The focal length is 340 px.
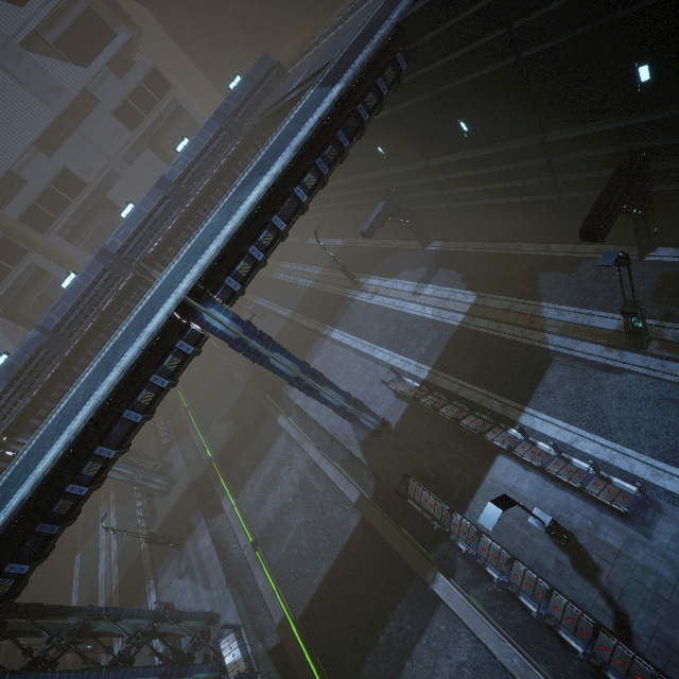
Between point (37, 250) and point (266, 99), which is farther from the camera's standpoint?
point (37, 250)

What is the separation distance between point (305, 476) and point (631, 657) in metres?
15.7

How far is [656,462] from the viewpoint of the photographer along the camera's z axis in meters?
10.7

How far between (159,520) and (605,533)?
2886 centimetres

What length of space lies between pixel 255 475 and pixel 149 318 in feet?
54.2

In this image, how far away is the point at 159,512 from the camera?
2733cm

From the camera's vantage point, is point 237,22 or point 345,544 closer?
point 345,544

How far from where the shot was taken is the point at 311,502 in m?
19.8

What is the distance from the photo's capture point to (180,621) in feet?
55.3

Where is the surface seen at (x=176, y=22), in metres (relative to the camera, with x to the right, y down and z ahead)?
(-20.67, -40.20, 43.09)

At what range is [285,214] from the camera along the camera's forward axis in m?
12.1

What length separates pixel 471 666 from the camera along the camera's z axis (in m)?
11.7

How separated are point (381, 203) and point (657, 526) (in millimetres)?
18866

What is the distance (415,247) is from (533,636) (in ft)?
69.7

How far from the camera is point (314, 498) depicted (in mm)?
19781

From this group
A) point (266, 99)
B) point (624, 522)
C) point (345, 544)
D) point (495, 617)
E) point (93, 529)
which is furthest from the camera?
point (93, 529)

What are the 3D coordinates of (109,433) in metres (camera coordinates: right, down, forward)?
(-7.25, 2.96, 10.72)

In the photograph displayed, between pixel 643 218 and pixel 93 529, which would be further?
pixel 93 529

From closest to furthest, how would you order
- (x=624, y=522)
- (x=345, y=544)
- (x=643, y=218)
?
(x=624, y=522) < (x=643, y=218) < (x=345, y=544)

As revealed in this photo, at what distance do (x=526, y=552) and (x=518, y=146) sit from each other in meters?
15.4

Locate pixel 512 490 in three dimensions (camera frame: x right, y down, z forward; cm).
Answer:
(653, 569, 1277)

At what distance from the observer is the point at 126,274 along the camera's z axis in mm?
22000

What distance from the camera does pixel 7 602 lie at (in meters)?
10.3
